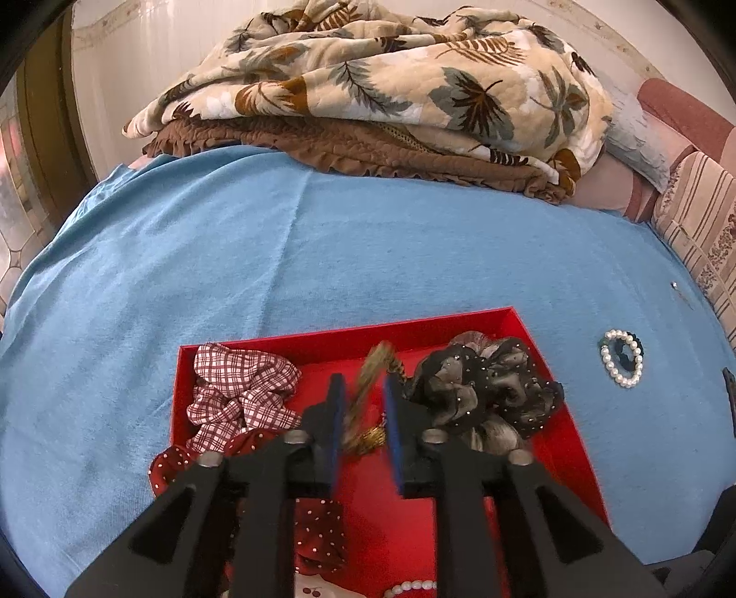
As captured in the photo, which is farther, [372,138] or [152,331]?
[372,138]

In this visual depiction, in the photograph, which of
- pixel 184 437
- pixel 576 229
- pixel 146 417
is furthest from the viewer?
pixel 576 229

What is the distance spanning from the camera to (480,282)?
259mm

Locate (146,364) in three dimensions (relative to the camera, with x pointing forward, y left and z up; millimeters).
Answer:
(166, 168, -43)

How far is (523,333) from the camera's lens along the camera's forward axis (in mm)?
182

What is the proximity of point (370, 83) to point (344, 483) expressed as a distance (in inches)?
16.97

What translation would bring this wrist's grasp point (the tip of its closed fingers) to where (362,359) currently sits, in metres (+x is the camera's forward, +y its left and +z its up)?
(0.058, 0.002, 0.001)

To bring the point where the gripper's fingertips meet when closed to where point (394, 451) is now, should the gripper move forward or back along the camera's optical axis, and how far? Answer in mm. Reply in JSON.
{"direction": "back", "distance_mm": 56}

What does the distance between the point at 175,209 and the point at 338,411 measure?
358mm

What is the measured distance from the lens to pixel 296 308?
21.6 cm

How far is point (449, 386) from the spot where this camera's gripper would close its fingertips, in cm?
4.3

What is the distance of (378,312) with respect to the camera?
0.734 feet

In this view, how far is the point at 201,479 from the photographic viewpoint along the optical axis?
5.1cm

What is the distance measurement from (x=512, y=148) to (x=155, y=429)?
1.821 ft

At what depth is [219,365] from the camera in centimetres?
13.8

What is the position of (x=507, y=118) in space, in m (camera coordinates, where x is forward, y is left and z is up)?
(0.310, -0.209, 0.281)

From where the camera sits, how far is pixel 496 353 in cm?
15.1

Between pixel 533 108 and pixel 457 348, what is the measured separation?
422 millimetres

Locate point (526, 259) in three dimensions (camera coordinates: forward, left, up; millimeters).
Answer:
(293, -189, 59)

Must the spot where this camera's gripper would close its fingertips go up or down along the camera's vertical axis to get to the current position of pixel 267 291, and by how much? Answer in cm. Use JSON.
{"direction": "up", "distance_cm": 4.9}

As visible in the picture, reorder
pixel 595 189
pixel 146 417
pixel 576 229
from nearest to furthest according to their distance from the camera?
pixel 146 417 → pixel 576 229 → pixel 595 189

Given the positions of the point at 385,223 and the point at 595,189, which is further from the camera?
the point at 595,189

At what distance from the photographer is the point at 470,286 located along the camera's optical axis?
0.254 metres

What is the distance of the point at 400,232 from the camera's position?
29.6 cm

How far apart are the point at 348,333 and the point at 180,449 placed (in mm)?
116

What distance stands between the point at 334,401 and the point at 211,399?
0.274ft

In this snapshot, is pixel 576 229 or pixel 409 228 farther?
pixel 576 229
